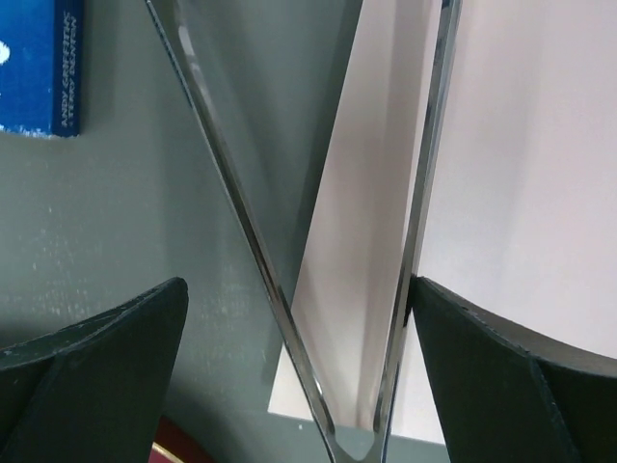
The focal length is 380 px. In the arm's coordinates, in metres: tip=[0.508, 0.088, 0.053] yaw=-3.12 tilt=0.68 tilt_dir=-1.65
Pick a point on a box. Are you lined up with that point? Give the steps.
Box: at (41, 31)
Going straight down, the gripper lands at: (296, 273)
Offset right in the picture ≈ -0.086 m
Offset up in the picture ≈ 0.090 m
Picture right, in the arm's axes = (cos(yaw), sin(yaw)) = (cos(-3.12), sin(-3.12)) = (-1.000, -0.022)
Picture up, in the arm's axes = (-sin(yaw), cos(yaw)) = (0.022, -1.000)
Move = offset right × picture right + offset up × picture up = -0.086 × (-1.000, -0.022) + 0.090 × (0.022, -1.000) = (0.088, -0.088) m
Target = tip + move = (0.508, 0.088) + (0.088, -0.088) = (0.596, 0.000) m
Distance to move = √(0.088² + (-0.088)²) = 0.124 m
Lined up (within 0.02 m)? 0.124 ≥ 0.02, so no
